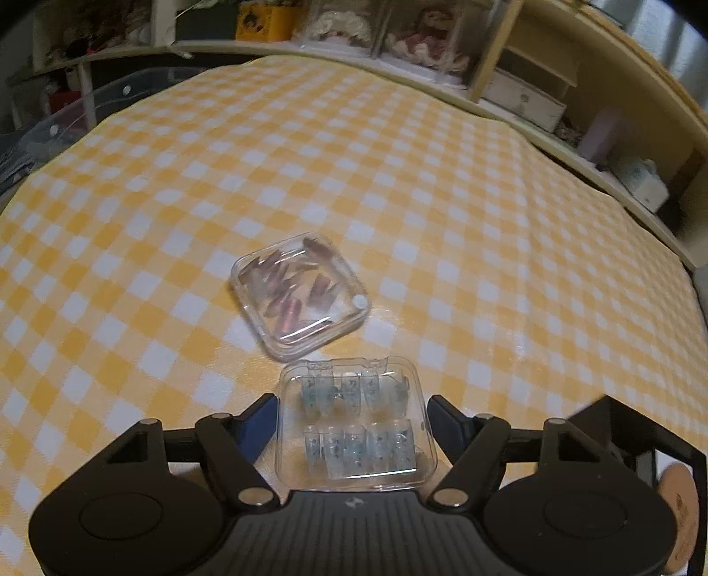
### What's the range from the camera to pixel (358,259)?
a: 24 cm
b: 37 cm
a

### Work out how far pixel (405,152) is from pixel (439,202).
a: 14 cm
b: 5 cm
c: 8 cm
c

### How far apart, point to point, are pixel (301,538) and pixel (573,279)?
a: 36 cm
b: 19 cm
a

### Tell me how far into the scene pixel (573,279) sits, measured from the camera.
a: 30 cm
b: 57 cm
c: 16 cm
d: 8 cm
a

